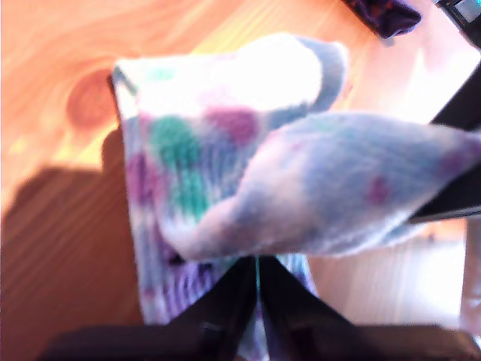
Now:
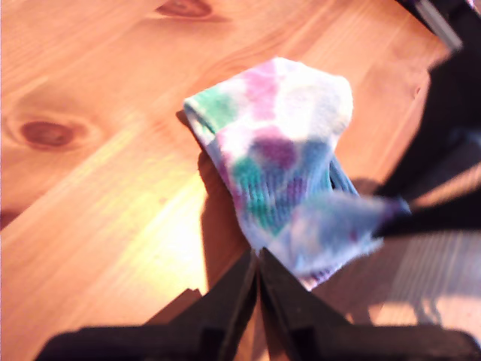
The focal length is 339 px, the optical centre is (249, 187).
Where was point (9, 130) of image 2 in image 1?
out of view
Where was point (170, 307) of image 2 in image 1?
out of view
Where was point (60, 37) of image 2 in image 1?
out of view
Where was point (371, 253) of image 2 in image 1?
hidden
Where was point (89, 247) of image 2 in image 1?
out of view
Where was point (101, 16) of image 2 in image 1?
out of view
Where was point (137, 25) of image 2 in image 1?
out of view
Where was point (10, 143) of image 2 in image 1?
out of view
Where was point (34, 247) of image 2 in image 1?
out of view
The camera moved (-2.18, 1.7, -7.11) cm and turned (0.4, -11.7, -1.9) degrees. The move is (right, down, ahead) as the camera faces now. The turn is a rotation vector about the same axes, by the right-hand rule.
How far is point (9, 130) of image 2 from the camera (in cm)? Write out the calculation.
In image 1: out of view, so can't triangulate
Depth ≈ 17.1 cm
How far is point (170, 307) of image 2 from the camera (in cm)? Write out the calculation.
In image 1: out of view, so can't triangulate
Depth ≈ 17.1 cm
